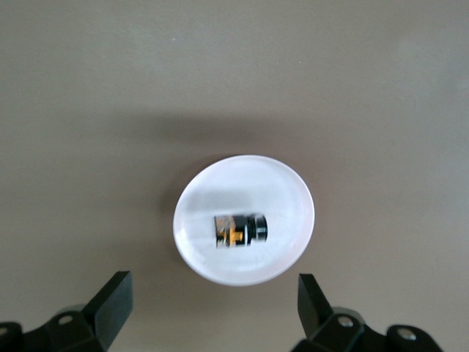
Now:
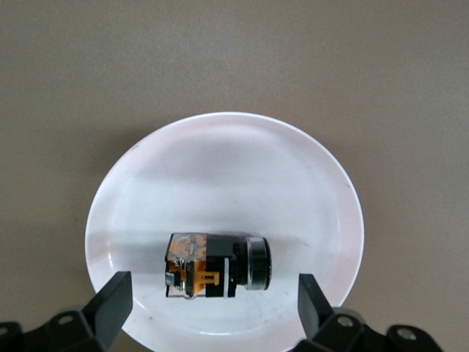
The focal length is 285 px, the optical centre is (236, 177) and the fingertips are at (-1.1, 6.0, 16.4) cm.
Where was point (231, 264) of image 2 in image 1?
[248, 228]
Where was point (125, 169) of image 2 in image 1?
[193, 184]
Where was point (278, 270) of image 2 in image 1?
[271, 232]
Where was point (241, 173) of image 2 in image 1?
[249, 182]
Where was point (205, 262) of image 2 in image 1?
[235, 229]
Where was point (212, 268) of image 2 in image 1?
[238, 231]
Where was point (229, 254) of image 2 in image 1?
[246, 224]
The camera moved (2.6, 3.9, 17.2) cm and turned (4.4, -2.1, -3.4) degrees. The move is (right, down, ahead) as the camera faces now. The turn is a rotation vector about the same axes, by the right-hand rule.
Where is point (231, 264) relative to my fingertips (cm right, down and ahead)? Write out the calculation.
Same point in image 1: (248, 228)
Lens distortion: small
Without the rotation = (248, 228) rotated by (-4.4, 2.1, 3.4) degrees = (255, 252)
Parallax in x = 255 - 231 = 24 px
Pixels from centre = 255 - 236 = 19 px
Depth = (focal length * move right - pixels from centre * move ahead) / parallax = (285 * 2.6 - 19 * 17.2) / 24 = (741 - 326.8) / 24 = 414.2 / 24 = 17.3 cm
Right of the camera = (x - centre x) * depth / focal length = (231 - 236) * 17.3 / 285 = -0.3 cm
Down from the camera = (y - centre y) * depth / focal length = (264 - 177) * 17.3 / 285 = 5.3 cm
From the fingertips = (right, down, depth) - fingertips = (-0.3, 5.3, 17.3) - (-1.1, 6.0, 16.4) = (0.8, -0.7, 0.9) cm
If I closed now, would that point be between the fingertips? maybe
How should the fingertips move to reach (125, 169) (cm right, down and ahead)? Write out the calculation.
Same point in image 1: (193, 184)
Lens distortion: small
Without the rotation = (193, 184) rotated by (-4.4, 2.1, 3.4) degrees = (202, 204)
Parallax in x = 202 - 125 = 77 px
Pixels from centre = 202 - 236 = -34 px
Depth = (focal length * move right - pixels from centre * move ahead) / parallax = (285 * 2.6 - (-34) * 17.2) / 77 = (741 - (-584.8)) / 77 = 1325.8 / 77 = 17.2 cm
Right of the camera = (x - centre x) * depth / focal length = (125 - 236) * 17.2 / 285 = -6.7 cm
Down from the camera = (y - centre y) * depth / focal length = (169 - 177) * 17.2 / 285 = -0.5 cm
From the fingertips = (right, down, depth) - fingertips = (-6.7, -0.5, 17.2) - (-1.1, 6.0, 16.4) = (-5.6, -6.5, 0.8) cm
If I closed now, would that point be between the fingertips? no
